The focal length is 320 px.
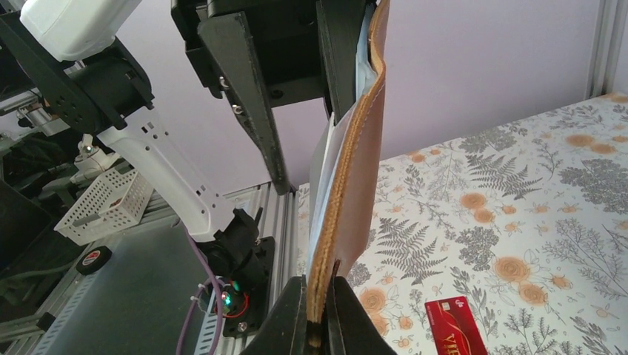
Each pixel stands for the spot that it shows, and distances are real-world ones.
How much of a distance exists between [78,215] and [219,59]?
103.3 centimetres

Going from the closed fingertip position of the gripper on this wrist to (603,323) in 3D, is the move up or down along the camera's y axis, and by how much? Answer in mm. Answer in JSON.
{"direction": "down", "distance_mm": 124}

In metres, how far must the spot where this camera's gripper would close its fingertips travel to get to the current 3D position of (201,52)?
0.13

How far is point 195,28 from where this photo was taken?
0.15 metres

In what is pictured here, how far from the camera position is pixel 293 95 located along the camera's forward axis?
0.611 ft

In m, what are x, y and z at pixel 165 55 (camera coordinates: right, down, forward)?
(-0.303, -0.252, 0.639)

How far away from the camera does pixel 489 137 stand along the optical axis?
2.206 ft

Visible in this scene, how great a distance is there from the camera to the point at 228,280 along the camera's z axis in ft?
1.88

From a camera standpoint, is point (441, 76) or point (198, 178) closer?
point (198, 178)

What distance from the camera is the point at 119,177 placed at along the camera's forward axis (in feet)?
3.59

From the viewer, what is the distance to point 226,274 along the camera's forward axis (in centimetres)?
49.1

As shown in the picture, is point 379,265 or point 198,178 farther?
point 379,265

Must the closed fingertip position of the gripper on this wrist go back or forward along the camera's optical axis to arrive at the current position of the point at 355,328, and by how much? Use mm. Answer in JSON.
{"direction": "back", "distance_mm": 33}

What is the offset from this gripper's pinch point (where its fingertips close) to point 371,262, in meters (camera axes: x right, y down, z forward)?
(0.089, 0.101, 0.423)

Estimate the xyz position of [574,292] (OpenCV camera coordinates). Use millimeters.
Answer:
(314, 136, 382)

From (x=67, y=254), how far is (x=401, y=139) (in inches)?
72.37

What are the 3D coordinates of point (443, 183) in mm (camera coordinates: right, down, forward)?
(245, 7, 607)

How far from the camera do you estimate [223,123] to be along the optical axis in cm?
73.0

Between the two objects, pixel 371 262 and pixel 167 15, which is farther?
pixel 167 15

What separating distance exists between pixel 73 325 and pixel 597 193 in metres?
0.96

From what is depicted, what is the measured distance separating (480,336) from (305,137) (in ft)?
1.71

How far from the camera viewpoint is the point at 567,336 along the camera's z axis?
1.144 feet

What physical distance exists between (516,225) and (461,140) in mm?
263

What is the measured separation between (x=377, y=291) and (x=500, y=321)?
0.528 ft

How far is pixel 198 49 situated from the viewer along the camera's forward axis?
0.16 metres

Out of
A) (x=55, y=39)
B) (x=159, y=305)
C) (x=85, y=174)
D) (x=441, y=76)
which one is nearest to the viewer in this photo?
(x=55, y=39)

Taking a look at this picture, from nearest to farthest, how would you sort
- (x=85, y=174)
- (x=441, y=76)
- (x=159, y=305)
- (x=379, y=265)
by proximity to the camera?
(x=379, y=265)
(x=159, y=305)
(x=441, y=76)
(x=85, y=174)
